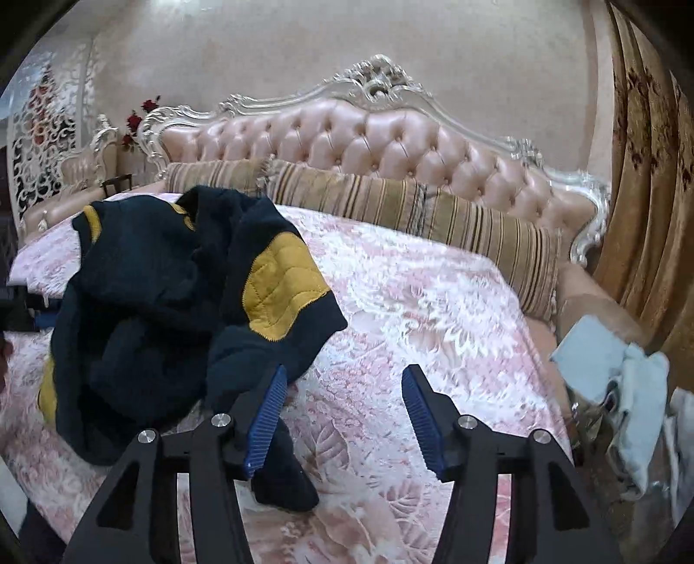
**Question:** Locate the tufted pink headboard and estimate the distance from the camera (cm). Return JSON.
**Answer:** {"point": [369, 139], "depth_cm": 85}

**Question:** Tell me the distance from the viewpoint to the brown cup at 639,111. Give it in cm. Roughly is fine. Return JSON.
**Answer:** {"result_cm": null}

